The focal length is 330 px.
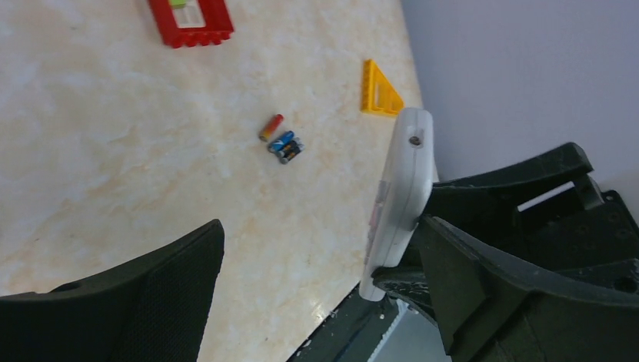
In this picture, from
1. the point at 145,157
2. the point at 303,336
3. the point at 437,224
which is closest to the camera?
the point at 437,224

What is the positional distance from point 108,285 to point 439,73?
83.2 cm

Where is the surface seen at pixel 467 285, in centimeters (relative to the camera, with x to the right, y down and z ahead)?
(4.5, 3.2, 9.9)

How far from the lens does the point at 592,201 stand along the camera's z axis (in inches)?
7.34

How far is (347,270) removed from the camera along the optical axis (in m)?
0.515

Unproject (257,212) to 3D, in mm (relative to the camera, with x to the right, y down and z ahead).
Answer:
(-72, 37, 393)

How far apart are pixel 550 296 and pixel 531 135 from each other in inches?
30.65

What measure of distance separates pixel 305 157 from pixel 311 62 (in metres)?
0.143

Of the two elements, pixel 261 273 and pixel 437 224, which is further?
pixel 261 273

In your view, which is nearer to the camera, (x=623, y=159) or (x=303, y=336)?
(x=303, y=336)

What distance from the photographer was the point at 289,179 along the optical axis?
43.6cm

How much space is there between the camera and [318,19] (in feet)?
1.651

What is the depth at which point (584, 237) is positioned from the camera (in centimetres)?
17.5

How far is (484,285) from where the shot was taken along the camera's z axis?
8.9 cm

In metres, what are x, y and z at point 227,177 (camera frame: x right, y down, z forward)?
(-0.101, -0.004, 0.364)

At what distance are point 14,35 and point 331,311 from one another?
0.445 metres

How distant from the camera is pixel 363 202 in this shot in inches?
22.03

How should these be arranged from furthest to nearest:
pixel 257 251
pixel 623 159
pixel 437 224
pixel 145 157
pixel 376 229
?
1. pixel 623 159
2. pixel 257 251
3. pixel 145 157
4. pixel 376 229
5. pixel 437 224

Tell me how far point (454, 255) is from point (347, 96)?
46.5 cm

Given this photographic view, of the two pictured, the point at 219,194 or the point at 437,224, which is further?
the point at 219,194

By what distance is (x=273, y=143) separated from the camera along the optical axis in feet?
1.345

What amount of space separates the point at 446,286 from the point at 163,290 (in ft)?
0.299

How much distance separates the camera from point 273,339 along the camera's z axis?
0.398m
